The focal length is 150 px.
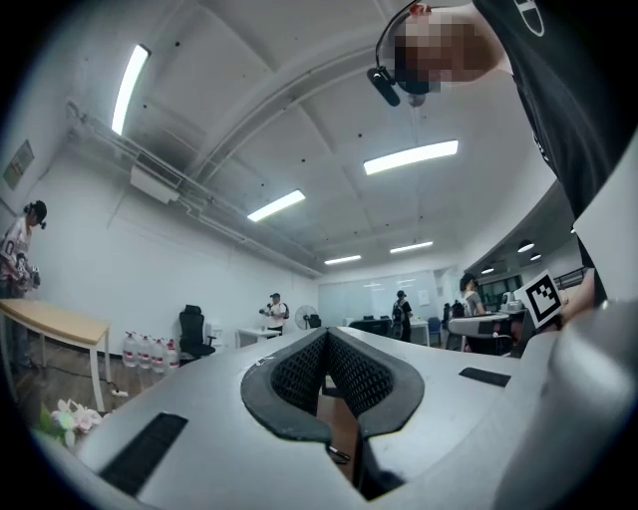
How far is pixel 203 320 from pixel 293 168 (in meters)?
3.448

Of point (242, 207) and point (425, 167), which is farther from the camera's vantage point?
point (242, 207)

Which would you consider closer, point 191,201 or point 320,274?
point 191,201

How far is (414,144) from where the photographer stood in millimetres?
2105

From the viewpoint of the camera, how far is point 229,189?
2.940 metres

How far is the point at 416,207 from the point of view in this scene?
371.4cm

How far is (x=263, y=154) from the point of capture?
2.309 m

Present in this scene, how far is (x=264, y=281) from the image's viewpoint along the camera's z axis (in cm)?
413.4

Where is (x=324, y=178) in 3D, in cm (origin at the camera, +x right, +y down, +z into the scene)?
(0.2, -158.1, 295.3)

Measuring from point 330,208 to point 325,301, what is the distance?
3.589m

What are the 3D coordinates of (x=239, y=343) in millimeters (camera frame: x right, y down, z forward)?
(-1936, 2037, 2900)

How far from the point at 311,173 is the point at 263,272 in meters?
2.951

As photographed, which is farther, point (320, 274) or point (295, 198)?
point (320, 274)

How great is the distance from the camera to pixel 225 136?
64.43 inches

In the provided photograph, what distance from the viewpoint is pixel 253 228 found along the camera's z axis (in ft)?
13.144

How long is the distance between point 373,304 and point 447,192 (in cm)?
409.4

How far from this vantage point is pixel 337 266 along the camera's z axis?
6.180 meters
